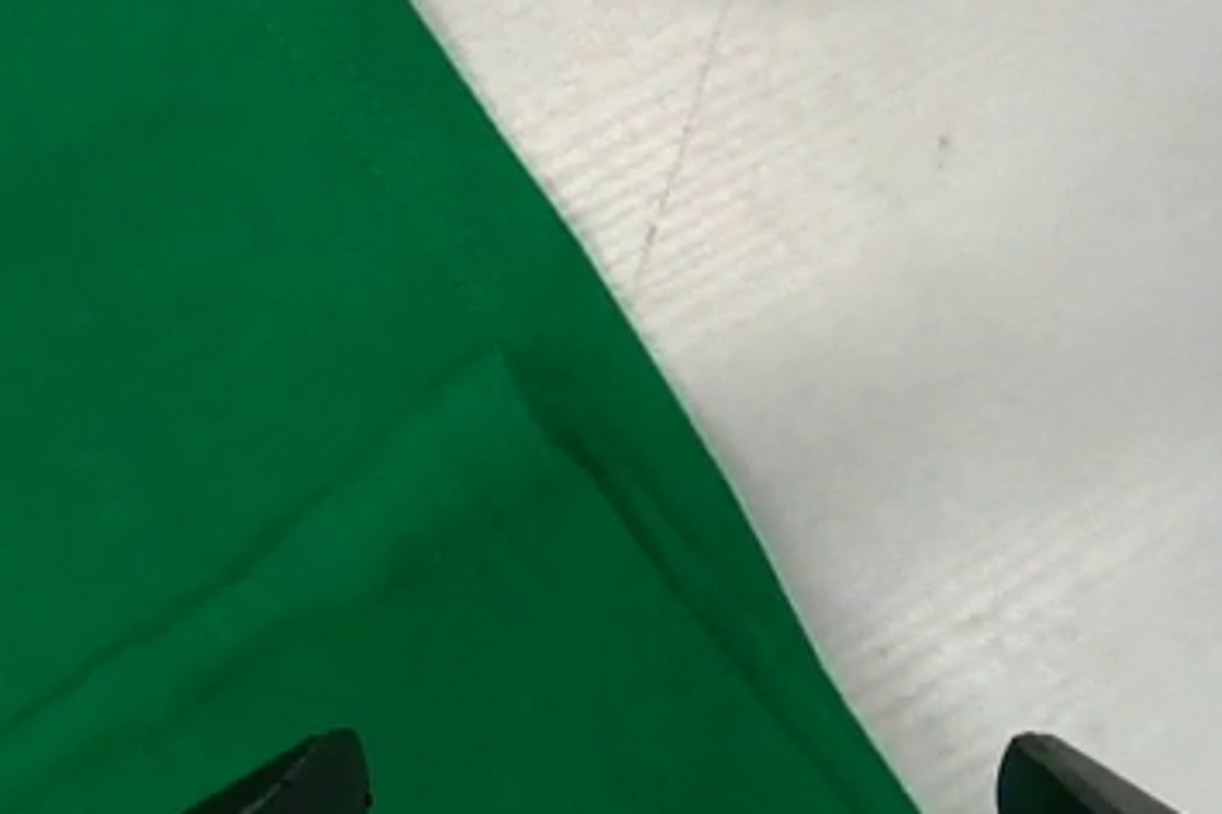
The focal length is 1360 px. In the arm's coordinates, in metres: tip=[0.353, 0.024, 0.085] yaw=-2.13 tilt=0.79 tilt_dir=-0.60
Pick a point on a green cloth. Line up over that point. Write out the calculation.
Green cloth: pixel (101, 394)
Where the gripper would land: (664, 678)
Gap right in the image ≈ -0.088 m
Gap up in the image ≈ 0.045 m
Image right, in the arm's axes = (cos(yaw), sin(yaw)) = (cos(-2.13), sin(-2.13)) = (-0.531, -0.848)
Image up, in the arm's axes = (-sin(yaw), cos(yaw)) = (0.848, -0.531)
Move = gap right * image right + gap up * image up = -0.088 * (-0.531, -0.848) + 0.045 * (0.848, -0.531) = (0.085, 0.051) m
Target = tip + move = (0.353, 0.024) + (0.085, 0.051) = (0.438, 0.075) m
Length of the move = sqrt(0.085^2 + 0.051^2) = 0.099 m
Lined up to begin with (within 0.02 m)? 0.099 >= 0.02, so no
